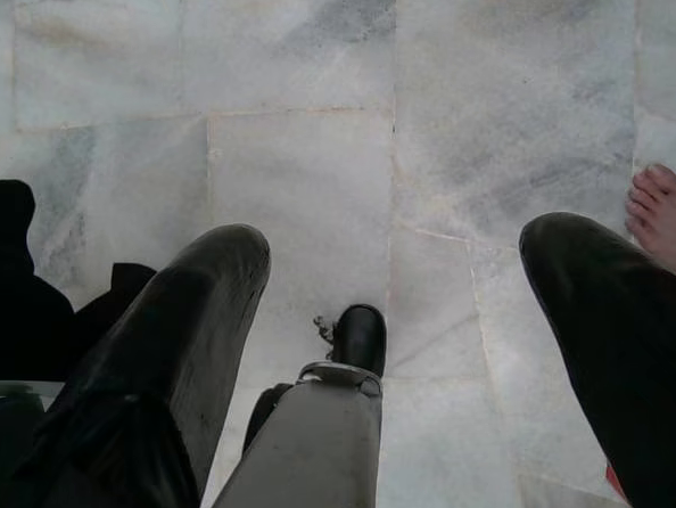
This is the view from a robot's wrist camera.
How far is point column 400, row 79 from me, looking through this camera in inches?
24.8 inches
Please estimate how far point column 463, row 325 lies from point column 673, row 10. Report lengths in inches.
19.5 inches
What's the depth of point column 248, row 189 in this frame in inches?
26.0 inches
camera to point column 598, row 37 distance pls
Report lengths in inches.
23.8 inches
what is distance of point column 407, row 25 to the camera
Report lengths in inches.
24.6 inches
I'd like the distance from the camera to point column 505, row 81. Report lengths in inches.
24.3 inches
